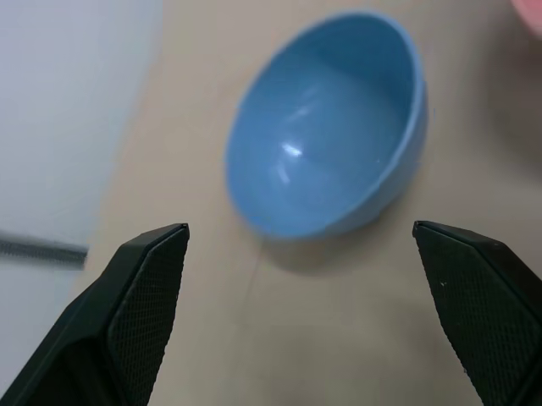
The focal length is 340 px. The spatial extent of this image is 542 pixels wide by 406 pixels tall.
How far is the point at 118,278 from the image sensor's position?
0.07 meters

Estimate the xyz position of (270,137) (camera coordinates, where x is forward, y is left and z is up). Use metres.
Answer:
(0.249, 0.000, 0.050)

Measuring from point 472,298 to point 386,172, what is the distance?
0.08 metres

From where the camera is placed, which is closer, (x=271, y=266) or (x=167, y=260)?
(x=167, y=260)

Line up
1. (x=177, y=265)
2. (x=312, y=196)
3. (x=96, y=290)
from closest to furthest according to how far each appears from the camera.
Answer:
1. (x=96, y=290)
2. (x=177, y=265)
3. (x=312, y=196)

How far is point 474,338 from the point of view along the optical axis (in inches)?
2.91

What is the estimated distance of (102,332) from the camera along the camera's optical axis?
5.6 cm

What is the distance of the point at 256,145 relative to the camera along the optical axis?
9.70 inches

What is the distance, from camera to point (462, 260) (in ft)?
0.26

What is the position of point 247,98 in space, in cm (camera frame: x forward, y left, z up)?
(24.3, 1.7, 7.7)

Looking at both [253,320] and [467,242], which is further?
[253,320]

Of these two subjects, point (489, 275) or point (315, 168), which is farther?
point (315, 168)

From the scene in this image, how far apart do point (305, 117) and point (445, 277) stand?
180mm

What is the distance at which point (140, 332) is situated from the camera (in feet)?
0.22

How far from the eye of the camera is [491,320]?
6.8 centimetres

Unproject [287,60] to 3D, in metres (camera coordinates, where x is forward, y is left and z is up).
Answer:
(0.231, -0.012, 0.100)

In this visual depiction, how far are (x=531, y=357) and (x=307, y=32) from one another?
20.6 centimetres

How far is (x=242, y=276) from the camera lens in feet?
0.89

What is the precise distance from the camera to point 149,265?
72 millimetres

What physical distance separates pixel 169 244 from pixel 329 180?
0.501ft

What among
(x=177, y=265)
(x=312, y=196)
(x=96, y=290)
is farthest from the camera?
(x=312, y=196)

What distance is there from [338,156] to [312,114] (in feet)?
0.14
